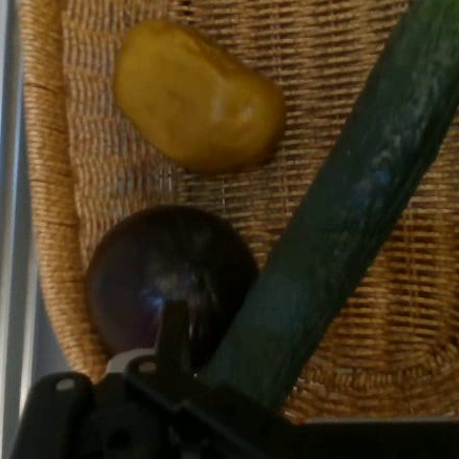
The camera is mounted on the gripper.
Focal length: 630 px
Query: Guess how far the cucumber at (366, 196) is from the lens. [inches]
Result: Somewhere near 9.8 in.
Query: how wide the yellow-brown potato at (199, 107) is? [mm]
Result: About 57 mm across.
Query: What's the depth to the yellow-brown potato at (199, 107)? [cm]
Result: 29.3 cm, roughly.
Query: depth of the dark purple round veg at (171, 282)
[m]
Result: About 0.271 m.
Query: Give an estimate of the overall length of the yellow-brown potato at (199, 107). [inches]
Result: Looks like 3.5 in.
